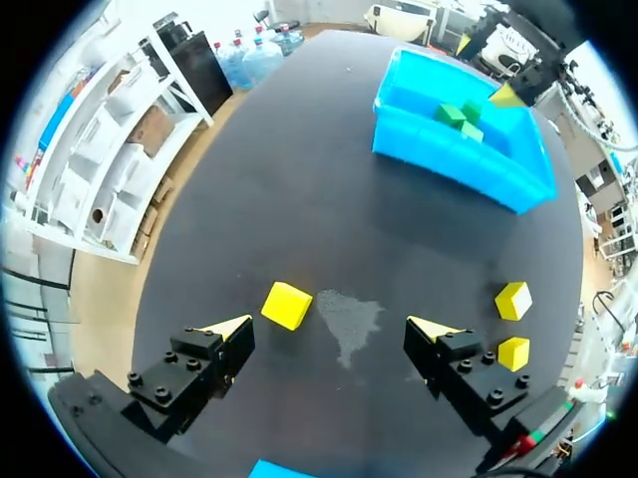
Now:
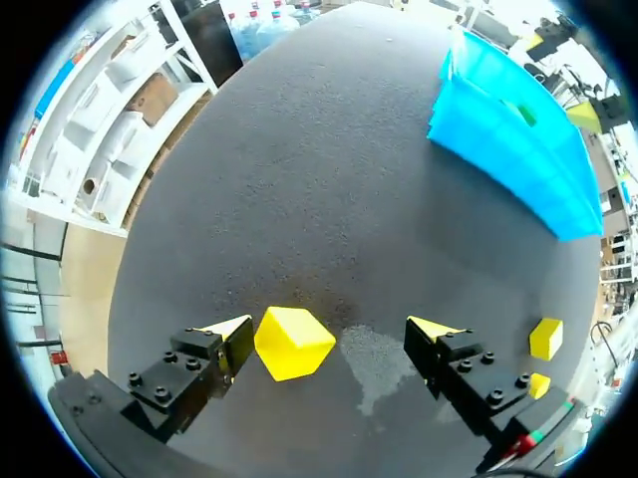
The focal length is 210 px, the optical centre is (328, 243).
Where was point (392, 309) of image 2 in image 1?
[354, 280]
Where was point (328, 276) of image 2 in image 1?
[305, 259]
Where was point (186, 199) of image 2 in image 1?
[201, 216]
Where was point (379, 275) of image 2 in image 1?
[341, 256]
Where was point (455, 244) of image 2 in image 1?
[403, 228]
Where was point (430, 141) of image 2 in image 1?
[375, 153]
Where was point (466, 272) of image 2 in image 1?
[415, 249]
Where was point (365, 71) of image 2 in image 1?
[328, 102]
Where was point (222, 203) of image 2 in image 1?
[228, 217]
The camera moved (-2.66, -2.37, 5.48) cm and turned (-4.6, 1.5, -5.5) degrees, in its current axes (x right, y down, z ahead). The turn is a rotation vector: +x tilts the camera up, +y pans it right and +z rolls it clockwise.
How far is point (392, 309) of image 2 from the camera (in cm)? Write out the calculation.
In image 1: (354, 280)
Lens distortion: small
With the camera's turn undone = (354, 280) rotated by (4.6, -1.5, 5.5) degrees = (345, 265)
Disparity in x = 345 - 392 = -47 px
Pixels from centre = 345 - 328 = 17 px
Depth = (focal length * move right - pixels from centre * move ahead) / disparity = (210 * (-2.66) - 17 * 5.48) / (-47) = (-558.6 - 93.16) / (-47) = -651.76 / (-47) = 13.9 cm
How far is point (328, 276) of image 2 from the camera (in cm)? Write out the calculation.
In image 1: (305, 259)
Lens distortion: small
With the camera's turn undone = (305, 259) rotated by (4.6, -1.5, 5.5) degrees = (299, 240)
Disparity in y = 240 - 276 = -36 px
Pixels from centre = 240 - 243 = -3 px
Depth = (focal length * move down - pixels from centre * move ahead) / disparity = (210 * (-2.37) - (-3) * 5.48) / (-36) = (-497.7 - (-16.44)) / (-36) = -481.26 / (-36) = 13.4 cm
